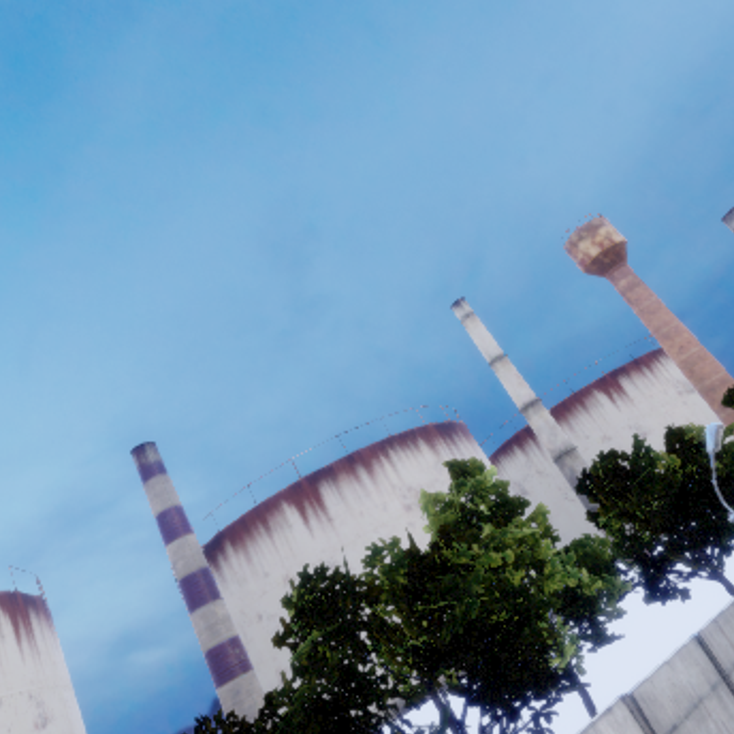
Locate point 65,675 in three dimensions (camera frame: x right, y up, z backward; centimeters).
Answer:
(-3534, -3555, -7937)

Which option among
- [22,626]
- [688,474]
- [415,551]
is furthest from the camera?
[22,626]

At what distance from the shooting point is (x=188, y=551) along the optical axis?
74048 mm

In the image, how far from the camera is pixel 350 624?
18259 millimetres

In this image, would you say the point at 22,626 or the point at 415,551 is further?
the point at 22,626

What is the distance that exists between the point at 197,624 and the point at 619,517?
55732 millimetres

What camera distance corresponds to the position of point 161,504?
75.9 m

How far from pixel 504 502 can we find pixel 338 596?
8523 mm

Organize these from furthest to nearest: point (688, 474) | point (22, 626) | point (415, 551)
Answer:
point (22, 626), point (688, 474), point (415, 551)

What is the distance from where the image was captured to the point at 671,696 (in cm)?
1511

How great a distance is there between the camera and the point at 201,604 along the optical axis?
236ft

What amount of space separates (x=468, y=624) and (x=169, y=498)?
6625cm

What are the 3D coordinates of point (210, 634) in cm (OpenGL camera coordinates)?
(-1637, -2711, -7070)

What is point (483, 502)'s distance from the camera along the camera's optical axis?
24.0 m

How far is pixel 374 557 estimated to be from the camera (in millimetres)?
19860

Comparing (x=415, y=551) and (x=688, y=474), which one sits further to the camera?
(x=688, y=474)

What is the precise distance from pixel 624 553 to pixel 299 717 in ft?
61.7

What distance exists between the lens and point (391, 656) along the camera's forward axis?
15013 mm

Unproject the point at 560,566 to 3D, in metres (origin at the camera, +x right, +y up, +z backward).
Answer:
(5.78, -6.09, -22.16)

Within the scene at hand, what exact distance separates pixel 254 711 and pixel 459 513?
54.5m

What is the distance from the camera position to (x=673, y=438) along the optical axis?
2795 centimetres

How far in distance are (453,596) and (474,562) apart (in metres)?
0.96
